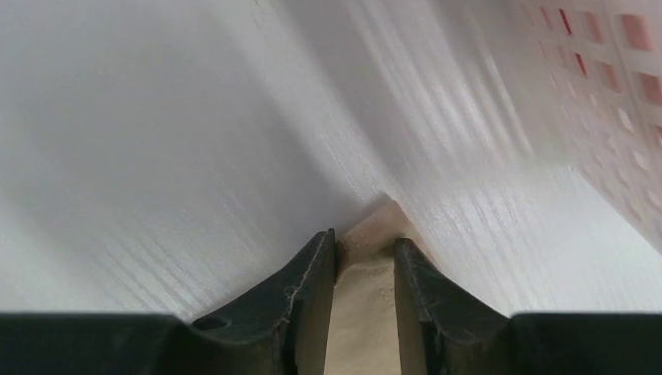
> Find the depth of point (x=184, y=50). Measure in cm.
That's 13.4 cm.
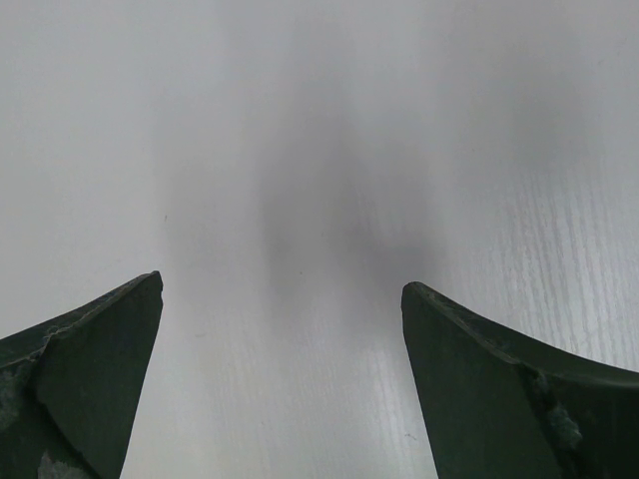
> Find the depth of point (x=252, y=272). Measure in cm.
That's 24.4 cm.
